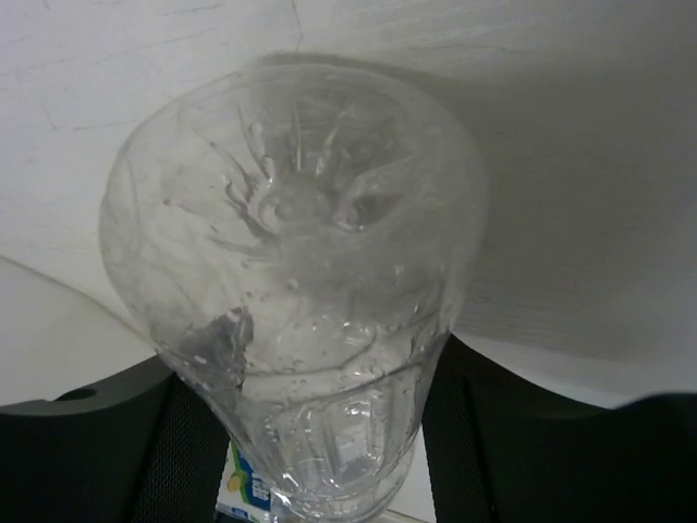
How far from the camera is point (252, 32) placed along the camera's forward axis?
0.294 ft

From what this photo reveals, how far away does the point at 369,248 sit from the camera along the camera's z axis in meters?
0.11

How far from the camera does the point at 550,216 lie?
0.328 ft

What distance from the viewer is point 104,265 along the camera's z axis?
209 mm

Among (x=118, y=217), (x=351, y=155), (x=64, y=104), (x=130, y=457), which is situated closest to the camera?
(x=130, y=457)

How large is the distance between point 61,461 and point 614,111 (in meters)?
0.10

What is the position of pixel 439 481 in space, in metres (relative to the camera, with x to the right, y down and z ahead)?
(0.020, 0.047, 0.094)

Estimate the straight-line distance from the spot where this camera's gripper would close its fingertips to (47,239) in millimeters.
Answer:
157

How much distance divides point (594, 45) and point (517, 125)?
0.061 ft

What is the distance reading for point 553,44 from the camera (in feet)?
0.24

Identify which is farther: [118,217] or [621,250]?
[118,217]

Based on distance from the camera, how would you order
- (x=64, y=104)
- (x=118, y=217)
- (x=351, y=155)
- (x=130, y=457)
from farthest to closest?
1. (x=118, y=217)
2. (x=64, y=104)
3. (x=351, y=155)
4. (x=130, y=457)

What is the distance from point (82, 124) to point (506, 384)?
0.462ft

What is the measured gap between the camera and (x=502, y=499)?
0.208ft

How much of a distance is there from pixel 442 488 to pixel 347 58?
0.305 ft

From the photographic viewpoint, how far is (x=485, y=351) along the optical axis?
15.4 centimetres

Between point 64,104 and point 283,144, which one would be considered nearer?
point 283,144

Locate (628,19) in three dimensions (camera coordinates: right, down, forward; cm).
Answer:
(4.4, -3.9, 6.7)

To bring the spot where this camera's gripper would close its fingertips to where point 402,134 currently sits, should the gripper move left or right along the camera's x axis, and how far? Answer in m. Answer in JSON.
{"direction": "right", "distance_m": 0.018}

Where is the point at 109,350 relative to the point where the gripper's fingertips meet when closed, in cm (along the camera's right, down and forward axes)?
(-14.0, 3.4, 10.9)

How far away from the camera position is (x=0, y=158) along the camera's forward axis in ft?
0.54

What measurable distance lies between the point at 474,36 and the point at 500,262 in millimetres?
60

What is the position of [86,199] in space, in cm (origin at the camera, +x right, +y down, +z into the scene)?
(-10.3, -2.7, 16.6)

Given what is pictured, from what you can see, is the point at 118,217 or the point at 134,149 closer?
the point at 134,149

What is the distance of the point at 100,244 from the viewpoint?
0.19 metres

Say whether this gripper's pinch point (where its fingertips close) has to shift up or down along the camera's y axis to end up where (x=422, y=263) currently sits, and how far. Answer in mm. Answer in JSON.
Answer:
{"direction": "up", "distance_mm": 18}

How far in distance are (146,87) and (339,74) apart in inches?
2.19
